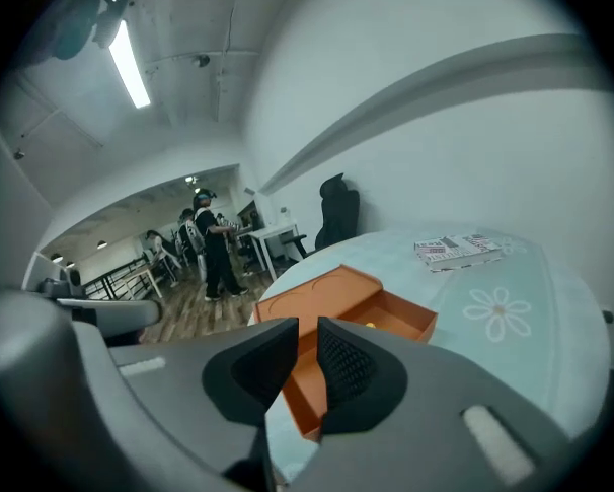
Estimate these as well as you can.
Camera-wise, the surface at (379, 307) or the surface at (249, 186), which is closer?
surface at (379, 307)

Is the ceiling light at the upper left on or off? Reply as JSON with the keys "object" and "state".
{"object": "ceiling light", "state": "on"}

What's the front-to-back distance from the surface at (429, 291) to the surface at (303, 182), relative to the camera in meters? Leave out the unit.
1.35

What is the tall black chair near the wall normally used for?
Sitting on

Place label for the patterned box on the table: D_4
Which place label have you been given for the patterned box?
D_4

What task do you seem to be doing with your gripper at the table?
Handling an orange box

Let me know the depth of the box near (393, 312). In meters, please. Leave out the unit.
0.26

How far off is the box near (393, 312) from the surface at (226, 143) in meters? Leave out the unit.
3.42

